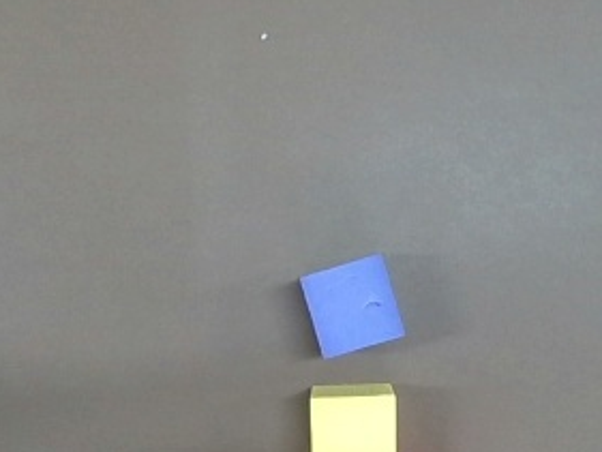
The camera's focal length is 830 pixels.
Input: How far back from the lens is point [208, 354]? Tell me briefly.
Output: Roughly 63.4 centimeters.
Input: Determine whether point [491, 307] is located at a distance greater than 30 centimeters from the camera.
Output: Yes.
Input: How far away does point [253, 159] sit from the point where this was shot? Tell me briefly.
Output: Approximately 63.7 centimeters.
